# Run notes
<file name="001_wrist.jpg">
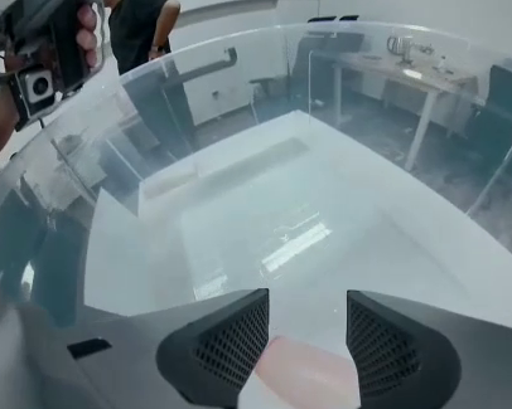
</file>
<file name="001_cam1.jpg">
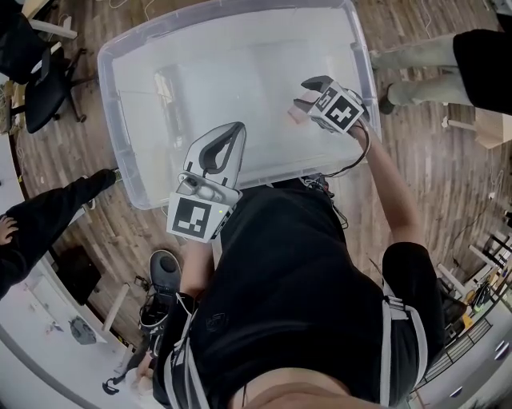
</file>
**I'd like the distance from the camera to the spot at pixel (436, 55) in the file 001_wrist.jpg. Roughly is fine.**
4 inches.

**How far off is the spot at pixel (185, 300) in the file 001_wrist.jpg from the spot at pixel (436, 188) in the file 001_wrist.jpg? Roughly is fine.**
21 inches.

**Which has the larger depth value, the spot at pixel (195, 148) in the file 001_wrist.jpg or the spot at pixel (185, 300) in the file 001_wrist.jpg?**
The spot at pixel (195, 148) in the file 001_wrist.jpg.

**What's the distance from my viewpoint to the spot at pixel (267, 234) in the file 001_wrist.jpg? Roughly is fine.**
14 inches.

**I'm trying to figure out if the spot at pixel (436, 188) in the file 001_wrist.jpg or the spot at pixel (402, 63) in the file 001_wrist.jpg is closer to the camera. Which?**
The spot at pixel (402, 63) in the file 001_wrist.jpg.

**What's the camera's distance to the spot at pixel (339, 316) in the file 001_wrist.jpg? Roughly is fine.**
9 inches.

